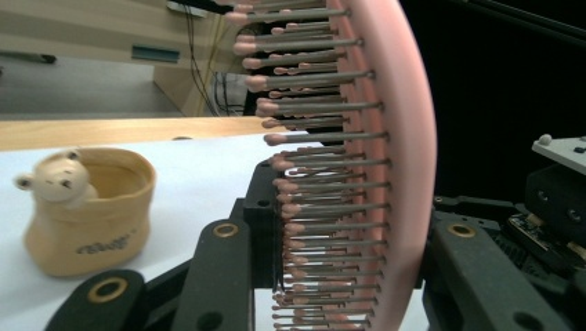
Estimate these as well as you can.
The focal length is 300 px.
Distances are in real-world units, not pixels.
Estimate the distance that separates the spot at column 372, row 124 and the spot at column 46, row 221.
~233 mm

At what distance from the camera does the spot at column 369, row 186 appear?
~73 mm

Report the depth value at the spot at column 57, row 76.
~1609 mm

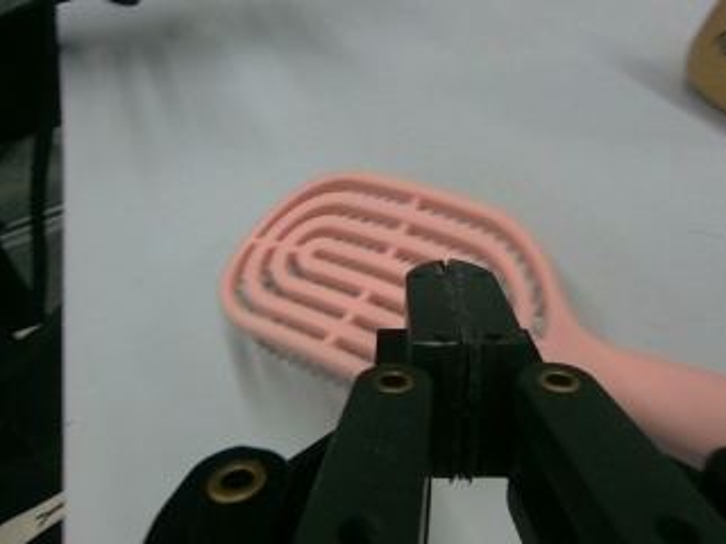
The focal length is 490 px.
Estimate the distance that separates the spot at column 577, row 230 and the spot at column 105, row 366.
~193 mm

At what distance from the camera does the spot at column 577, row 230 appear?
~200 mm

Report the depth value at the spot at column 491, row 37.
~316 mm

